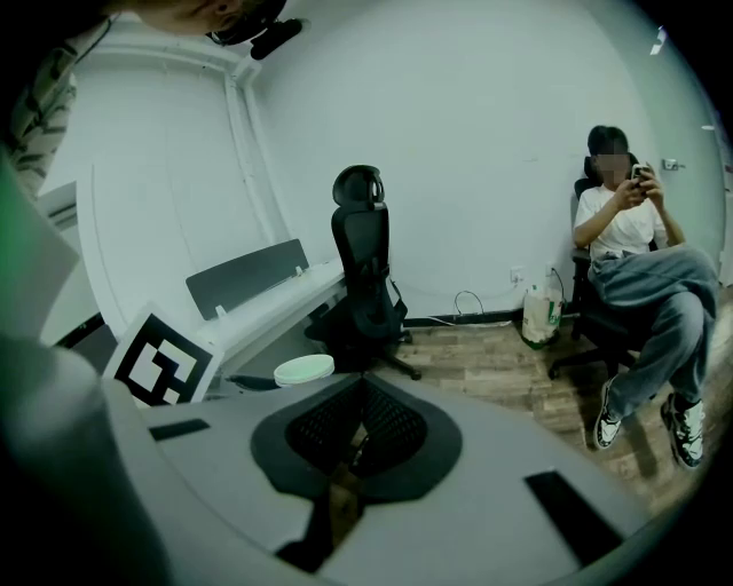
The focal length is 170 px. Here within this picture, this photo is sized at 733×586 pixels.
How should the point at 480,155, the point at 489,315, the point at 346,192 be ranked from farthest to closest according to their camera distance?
the point at 489,315
the point at 480,155
the point at 346,192

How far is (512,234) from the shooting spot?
2.776ft

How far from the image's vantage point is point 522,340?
87.3 cm

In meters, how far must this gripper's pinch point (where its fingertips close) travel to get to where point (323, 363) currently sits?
0.107

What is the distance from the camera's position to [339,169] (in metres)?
1.063

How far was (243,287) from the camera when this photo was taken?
87.1 centimetres

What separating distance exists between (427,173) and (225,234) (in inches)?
51.52

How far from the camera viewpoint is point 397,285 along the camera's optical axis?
130.9 cm

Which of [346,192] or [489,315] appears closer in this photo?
[346,192]

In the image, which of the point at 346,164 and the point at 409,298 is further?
the point at 409,298

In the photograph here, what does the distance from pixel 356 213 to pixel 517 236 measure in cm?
99.5

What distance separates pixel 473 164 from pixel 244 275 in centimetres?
147.4

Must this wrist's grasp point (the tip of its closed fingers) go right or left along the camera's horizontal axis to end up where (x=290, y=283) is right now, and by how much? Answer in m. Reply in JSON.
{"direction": "left", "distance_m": 0.407}

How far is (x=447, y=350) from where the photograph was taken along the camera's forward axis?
42.70 inches

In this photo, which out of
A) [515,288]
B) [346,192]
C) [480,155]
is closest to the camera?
[346,192]

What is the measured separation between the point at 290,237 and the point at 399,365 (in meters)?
1.202

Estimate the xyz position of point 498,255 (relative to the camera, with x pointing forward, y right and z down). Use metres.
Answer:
(0.938, 0.871, -0.233)

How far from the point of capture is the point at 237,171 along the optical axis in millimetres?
946

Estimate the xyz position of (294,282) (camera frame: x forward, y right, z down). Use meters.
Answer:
(0.942, -0.381, -0.056)

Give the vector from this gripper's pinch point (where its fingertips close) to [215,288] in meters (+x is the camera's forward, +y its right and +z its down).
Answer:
(0.634, -0.747, -0.069)

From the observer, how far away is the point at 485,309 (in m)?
1.122

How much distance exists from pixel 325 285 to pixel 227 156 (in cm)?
128.6

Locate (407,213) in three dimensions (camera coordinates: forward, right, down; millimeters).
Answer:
(1060, 290, -514)

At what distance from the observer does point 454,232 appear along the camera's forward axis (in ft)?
3.284

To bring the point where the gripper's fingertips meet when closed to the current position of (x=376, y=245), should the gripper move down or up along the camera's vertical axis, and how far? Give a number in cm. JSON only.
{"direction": "up", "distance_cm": 29.9}

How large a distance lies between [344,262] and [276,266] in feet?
2.075
